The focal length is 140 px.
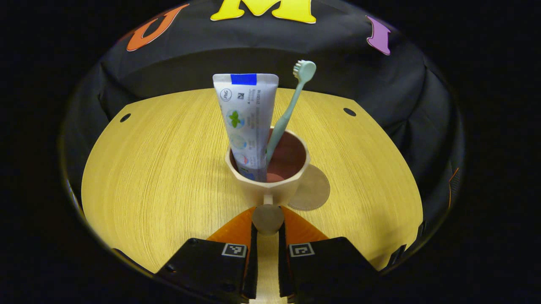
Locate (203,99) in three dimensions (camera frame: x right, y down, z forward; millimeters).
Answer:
(-258, -256, 456)

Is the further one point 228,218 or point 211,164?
point 211,164

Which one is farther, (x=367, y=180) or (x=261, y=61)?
(x=261, y=61)

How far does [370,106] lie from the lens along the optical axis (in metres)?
0.504

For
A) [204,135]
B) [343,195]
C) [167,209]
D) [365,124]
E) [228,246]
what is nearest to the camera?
[228,246]

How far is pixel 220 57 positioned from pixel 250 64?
0.118 m

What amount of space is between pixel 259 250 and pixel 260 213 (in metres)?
0.149

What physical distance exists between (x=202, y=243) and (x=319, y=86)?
0.629m

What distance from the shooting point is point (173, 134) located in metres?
0.330

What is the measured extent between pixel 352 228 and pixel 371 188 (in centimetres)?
14.7

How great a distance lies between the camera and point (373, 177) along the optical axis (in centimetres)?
30.5

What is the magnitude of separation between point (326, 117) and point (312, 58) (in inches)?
10.52

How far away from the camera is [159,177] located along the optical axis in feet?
0.791

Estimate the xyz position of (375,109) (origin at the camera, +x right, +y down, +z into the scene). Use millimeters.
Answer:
(557, -277, 498)

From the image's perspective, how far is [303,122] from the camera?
416 millimetres

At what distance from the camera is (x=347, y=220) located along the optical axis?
0.228m

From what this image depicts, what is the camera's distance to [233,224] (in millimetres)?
99

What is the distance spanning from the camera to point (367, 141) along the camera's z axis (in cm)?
41.0

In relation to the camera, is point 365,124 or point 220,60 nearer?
point 220,60

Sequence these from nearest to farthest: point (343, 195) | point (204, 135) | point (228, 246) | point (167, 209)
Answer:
1. point (228, 246)
2. point (167, 209)
3. point (343, 195)
4. point (204, 135)

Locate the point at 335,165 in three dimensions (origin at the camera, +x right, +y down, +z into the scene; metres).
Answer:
(0.174, 0.028, 0.321)

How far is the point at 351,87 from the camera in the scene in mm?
444

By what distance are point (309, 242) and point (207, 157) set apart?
0.292 meters
